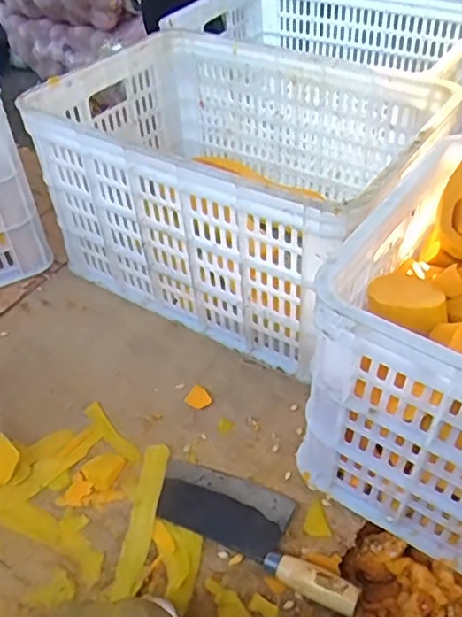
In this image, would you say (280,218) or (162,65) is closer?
(280,218)

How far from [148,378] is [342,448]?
1.085 feet

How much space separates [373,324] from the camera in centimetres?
47.3

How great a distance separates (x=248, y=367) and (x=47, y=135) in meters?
0.428

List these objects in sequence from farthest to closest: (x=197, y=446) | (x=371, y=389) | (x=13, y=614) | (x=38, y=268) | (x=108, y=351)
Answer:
1. (x=38, y=268)
2. (x=108, y=351)
3. (x=197, y=446)
4. (x=13, y=614)
5. (x=371, y=389)

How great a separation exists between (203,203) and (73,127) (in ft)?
0.665

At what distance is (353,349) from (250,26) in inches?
40.59

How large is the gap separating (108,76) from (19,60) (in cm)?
176.9

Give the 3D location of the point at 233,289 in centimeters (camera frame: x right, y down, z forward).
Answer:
(0.3, -2.5, 78.6)

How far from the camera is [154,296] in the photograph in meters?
0.920

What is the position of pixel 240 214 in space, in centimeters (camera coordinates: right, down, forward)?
(1.1, -11.0, 68.5)

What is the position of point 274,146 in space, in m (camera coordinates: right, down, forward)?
(0.079, -0.292, 1.058)

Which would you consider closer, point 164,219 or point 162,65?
point 164,219

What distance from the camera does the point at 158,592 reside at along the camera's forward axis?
0.604 m

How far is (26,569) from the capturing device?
645mm

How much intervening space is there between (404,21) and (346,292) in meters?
0.820

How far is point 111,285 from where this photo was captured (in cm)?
97.5

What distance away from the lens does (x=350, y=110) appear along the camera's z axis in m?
0.914

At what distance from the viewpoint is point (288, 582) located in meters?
0.595

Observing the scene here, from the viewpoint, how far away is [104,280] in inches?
38.52

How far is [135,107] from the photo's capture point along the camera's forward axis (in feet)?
3.361

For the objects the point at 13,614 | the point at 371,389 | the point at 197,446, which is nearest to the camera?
the point at 371,389

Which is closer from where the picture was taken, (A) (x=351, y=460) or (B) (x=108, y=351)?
(A) (x=351, y=460)
